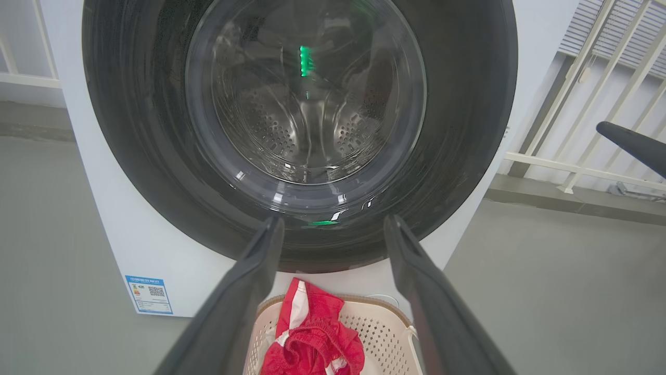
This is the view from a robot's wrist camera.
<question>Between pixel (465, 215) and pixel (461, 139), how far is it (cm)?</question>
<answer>16.6 cm</answer>
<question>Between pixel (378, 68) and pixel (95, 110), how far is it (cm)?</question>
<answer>34.9 cm</answer>
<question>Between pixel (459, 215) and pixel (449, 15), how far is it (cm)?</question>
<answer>31.3 cm</answer>
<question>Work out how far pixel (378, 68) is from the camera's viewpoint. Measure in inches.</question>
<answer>14.0 in</answer>
